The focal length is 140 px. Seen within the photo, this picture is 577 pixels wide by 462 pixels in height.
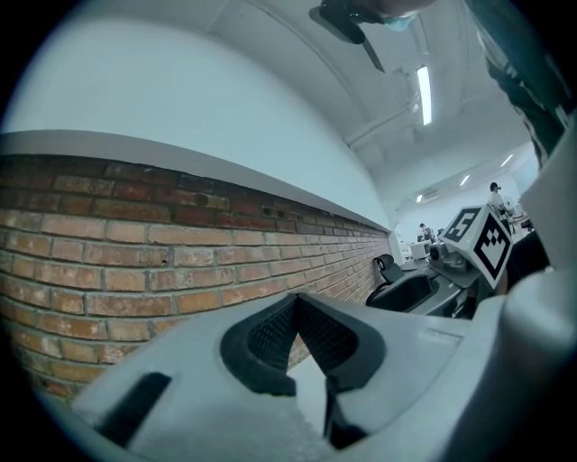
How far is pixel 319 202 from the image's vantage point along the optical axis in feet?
2.215

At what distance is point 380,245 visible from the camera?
75.21 inches

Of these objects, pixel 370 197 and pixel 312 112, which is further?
pixel 370 197

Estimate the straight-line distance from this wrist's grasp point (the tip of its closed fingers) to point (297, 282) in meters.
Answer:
0.465

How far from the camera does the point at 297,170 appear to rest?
0.544 meters

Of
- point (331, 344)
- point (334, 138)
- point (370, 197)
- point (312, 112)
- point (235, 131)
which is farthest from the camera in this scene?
point (370, 197)

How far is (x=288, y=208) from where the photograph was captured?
641 millimetres

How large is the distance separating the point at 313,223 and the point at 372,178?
3219mm

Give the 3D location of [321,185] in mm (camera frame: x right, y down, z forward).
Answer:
(149, -222, 661)

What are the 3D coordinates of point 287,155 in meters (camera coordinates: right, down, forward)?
(-0.020, -0.309, 0.528)

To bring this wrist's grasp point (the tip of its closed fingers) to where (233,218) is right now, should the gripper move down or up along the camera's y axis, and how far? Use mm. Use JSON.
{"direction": "up", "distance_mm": 89}

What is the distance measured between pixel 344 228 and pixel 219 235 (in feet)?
3.012

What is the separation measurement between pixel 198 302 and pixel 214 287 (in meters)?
0.058

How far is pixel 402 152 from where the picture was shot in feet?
8.556

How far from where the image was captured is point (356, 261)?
40.72 inches

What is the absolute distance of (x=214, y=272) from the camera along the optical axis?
0.343 metres

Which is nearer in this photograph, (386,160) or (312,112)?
(312,112)

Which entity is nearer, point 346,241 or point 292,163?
point 292,163

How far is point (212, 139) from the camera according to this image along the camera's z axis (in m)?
0.298

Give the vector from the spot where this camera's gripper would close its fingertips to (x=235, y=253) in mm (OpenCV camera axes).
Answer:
(-184, 21, 295)

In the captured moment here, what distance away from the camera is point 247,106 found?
0.444 metres

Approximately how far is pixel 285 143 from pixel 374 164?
10.968ft

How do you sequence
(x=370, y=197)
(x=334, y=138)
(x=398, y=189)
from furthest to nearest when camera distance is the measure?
(x=398, y=189)
(x=370, y=197)
(x=334, y=138)

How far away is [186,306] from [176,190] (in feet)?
1.053

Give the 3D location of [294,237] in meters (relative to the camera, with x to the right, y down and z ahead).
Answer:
(0.011, 0.038, 0.613)

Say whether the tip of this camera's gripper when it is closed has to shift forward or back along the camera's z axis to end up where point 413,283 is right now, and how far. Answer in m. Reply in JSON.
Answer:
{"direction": "forward", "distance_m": 0.052}

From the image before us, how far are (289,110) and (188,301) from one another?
112.3 centimetres
